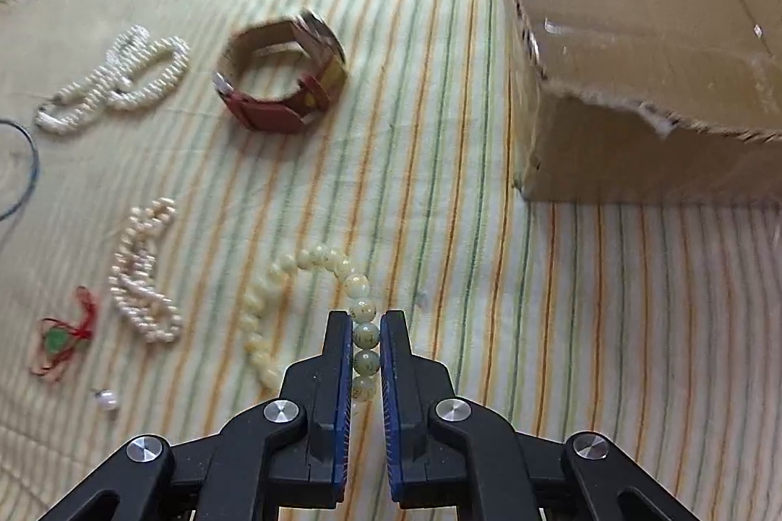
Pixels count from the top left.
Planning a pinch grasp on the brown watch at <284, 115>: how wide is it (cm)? 5.5 centimeters.
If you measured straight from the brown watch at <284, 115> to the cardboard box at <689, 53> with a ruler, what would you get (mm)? 189 millimeters.
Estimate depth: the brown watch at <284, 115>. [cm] 17.4 centimeters.
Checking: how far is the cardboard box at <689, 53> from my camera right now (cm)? 15.9 centimeters.
